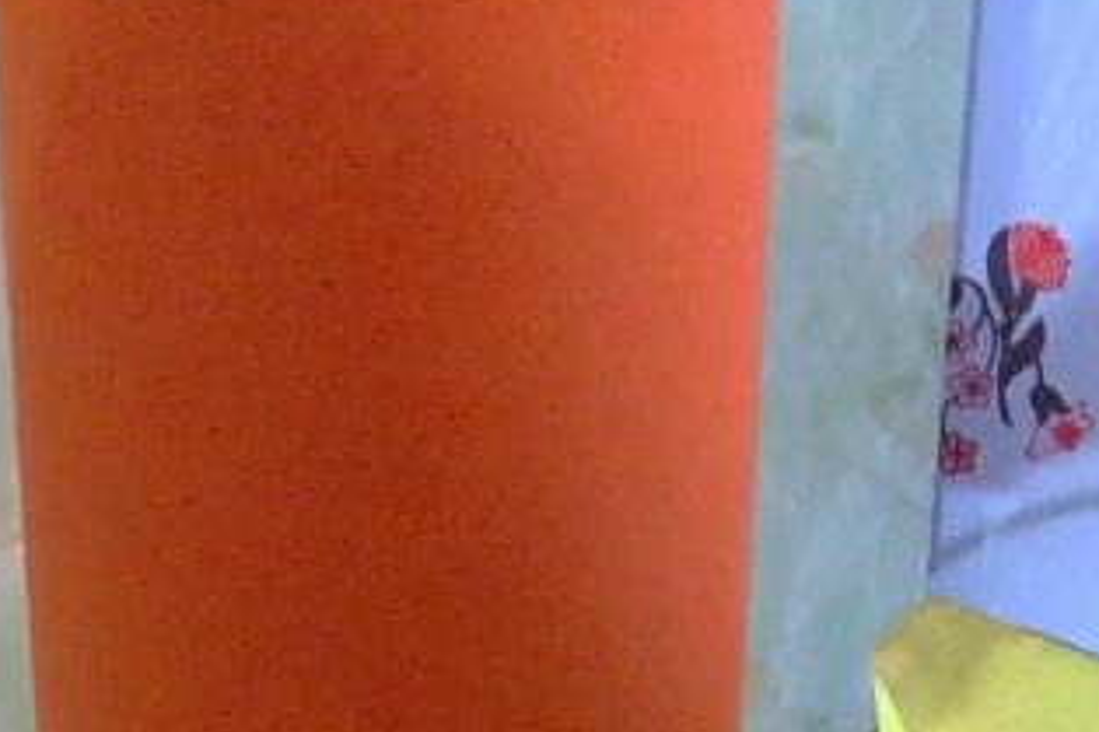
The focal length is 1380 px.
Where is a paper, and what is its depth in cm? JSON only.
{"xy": [390, 415], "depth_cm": 5.4}
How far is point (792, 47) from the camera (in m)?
0.383
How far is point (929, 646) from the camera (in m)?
0.226
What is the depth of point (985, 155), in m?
0.579
